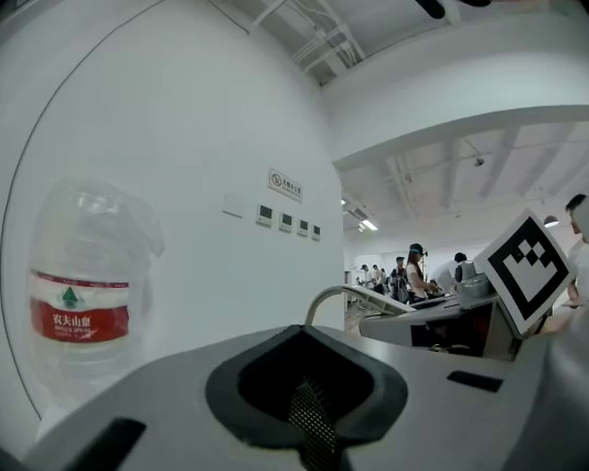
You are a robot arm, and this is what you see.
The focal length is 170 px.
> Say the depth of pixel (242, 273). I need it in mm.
633 millimetres
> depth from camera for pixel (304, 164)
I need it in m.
1.069 metres
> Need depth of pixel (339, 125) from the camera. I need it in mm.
1419 millimetres
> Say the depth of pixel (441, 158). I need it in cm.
242.4 centimetres
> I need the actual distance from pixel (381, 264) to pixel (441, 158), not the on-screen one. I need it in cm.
299.7 centimetres
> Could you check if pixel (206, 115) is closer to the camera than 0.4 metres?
nope
